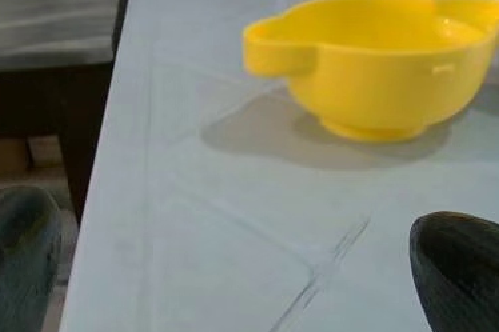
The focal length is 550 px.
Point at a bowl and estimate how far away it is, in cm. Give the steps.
Pixel: (384, 66)
Edges: (246, 68), (488, 68)
Span in the image = 488 - 246 = 242 px
Physical span ≈ 11.6 cm
Depth = focal length × physical span / span in the image = 550 × 11.6 / 242 = 26.4 cm
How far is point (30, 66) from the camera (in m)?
0.452
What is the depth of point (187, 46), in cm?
42.7
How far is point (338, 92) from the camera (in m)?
0.266
